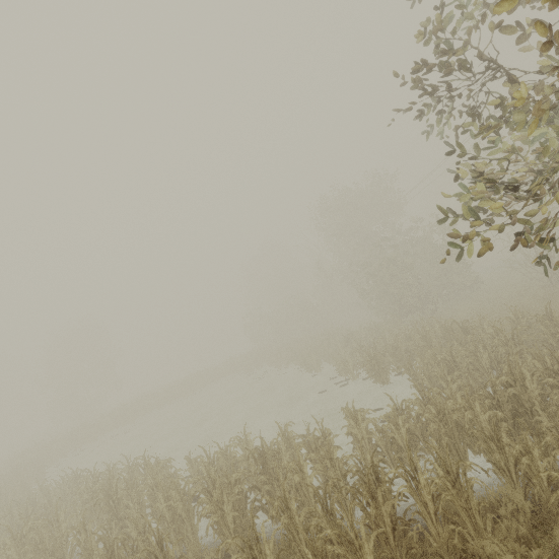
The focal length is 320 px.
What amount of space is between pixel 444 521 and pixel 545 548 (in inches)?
53.1

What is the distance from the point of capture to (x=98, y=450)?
25161 mm

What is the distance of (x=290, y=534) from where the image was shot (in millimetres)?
5776

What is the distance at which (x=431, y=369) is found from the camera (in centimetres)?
1140

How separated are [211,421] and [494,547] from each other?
1955cm

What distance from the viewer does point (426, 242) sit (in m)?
25.1

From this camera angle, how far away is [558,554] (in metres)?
4.75

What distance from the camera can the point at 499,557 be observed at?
4778 mm

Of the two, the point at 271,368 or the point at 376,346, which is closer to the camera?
the point at 376,346

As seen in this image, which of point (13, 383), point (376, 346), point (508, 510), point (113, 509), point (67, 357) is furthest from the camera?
point (13, 383)

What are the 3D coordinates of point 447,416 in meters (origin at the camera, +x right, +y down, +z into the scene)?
(3.85, 3.16, 7.59)

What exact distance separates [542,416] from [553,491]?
1.51 m

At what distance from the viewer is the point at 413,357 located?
630 inches

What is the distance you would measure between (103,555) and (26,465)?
69.1ft

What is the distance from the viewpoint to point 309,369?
75.1 feet

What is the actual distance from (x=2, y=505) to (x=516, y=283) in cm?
3155

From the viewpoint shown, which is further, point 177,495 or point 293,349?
point 293,349

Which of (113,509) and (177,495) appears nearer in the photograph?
(177,495)

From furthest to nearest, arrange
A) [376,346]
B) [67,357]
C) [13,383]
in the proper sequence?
1. [13,383]
2. [67,357]
3. [376,346]
